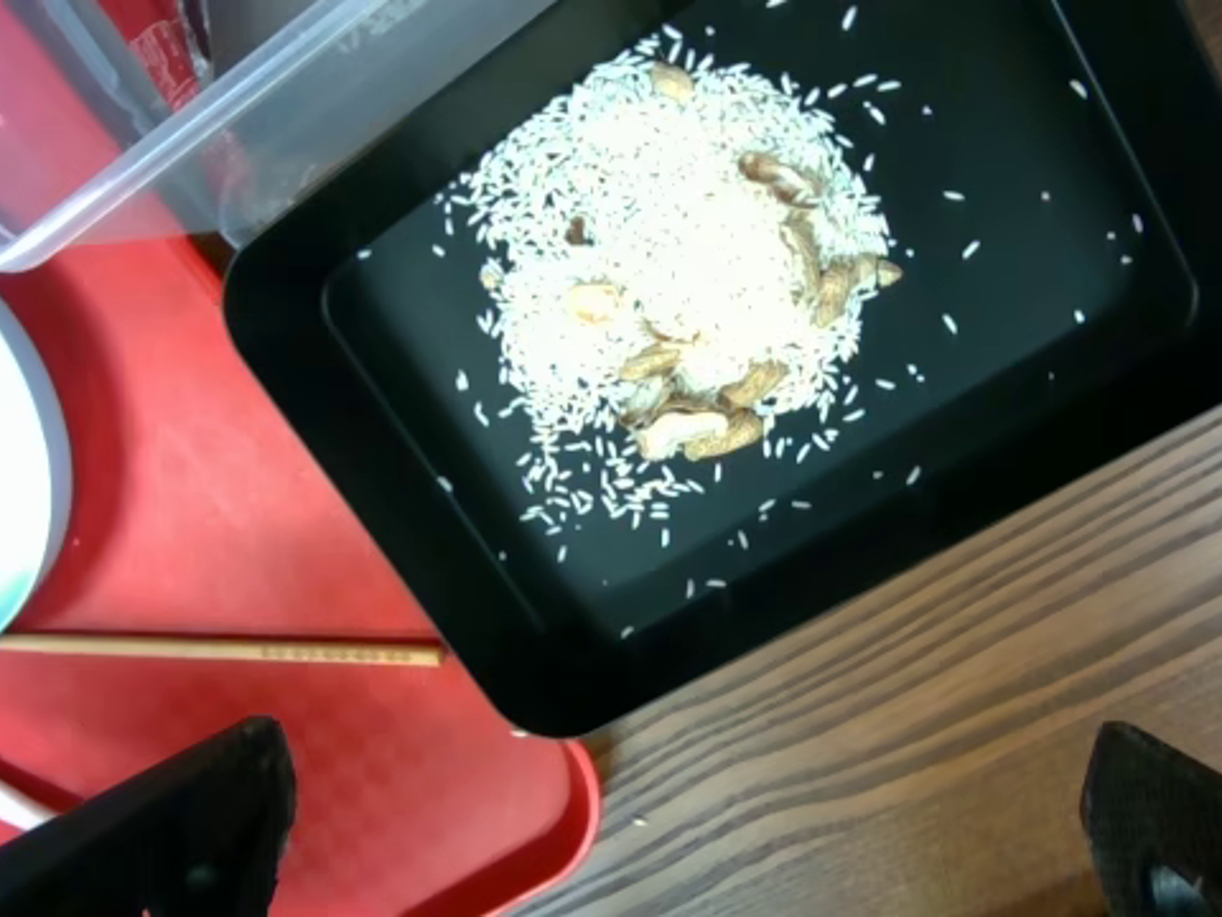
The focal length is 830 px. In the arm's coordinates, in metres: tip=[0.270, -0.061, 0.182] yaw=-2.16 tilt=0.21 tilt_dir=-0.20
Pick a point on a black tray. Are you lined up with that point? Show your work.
Black tray: at (1106, 345)
Spot straight below the gripper: (736, 433)
Gap right in the picture ≈ 0.117 m
Gap up in the picture ≈ 0.030 m
Picture right, in the arm's axes = (cos(yaw), sin(yaw)) = (cos(-2.16), sin(-2.16)) = (-0.556, -0.831)
Picture up, in the arm's axes = (-sin(yaw), cos(yaw)) = (0.831, -0.556)
Move = gap right × picture right + gap up × picture up = 0.117 × (-0.556, -0.831) + 0.030 × (0.831, -0.556) = (-0.040, -0.114) m
Goal = tip + move = (0.270, -0.061) + (-0.040, -0.114) = (0.230, -0.175) m
Length of the move = √((-0.040)² + (-0.114)²) = 0.121 m
Lined up (within 0.02 m)? 0.121 ≥ 0.02, so no
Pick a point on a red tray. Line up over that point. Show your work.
Red tray: at (217, 538)
Spot straight below the gripper: (736, 433)
Gap right in the picture ≈ -0.197 m
Gap up in the picture ≈ -0.047 m
Picture right, in the arm's axes = (cos(yaw), sin(yaw)) = (cos(-2.16), sin(-2.16)) = (-0.556, -0.831)
Picture up, in the arm's axes = (-sin(yaw), cos(yaw)) = (0.831, -0.556)
Move = gap right × picture right + gap up × picture up = -0.197 × (-0.556, -0.831) + (-0.047) × (0.831, -0.556) = (0.070, 0.190) m
Goal = tip + move = (0.270, -0.061) + (0.070, 0.190) = (0.340, 0.129) m
Length of the move = √(0.070² + 0.190²) = 0.202 m
Already lined up (within 0.02 m)? 0.202 ≥ 0.02, so no
